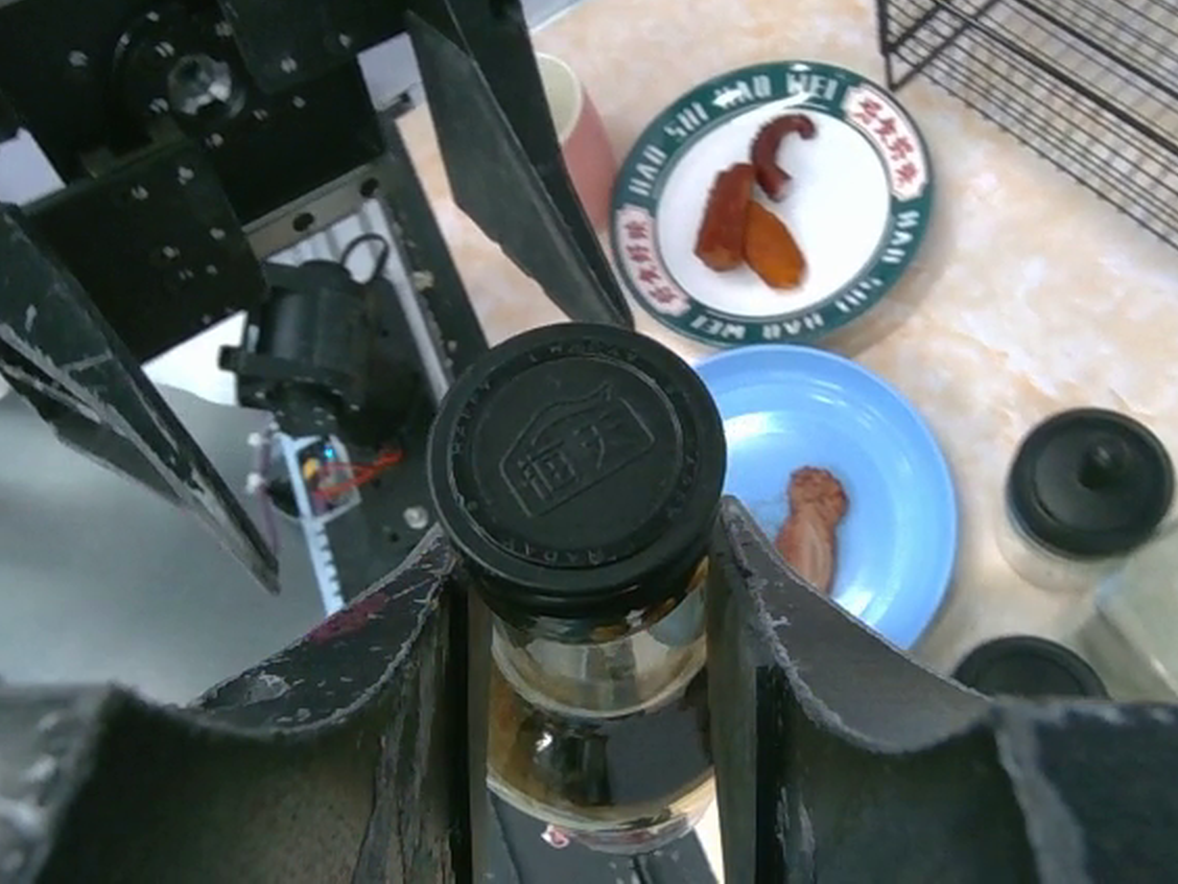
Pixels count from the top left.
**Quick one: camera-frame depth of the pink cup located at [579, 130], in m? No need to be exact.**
0.53

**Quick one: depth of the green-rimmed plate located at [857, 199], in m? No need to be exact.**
0.55

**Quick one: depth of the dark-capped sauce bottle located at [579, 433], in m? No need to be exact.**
0.09

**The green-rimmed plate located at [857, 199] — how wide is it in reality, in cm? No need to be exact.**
20

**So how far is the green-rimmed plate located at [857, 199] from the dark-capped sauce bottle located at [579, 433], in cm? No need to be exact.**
50

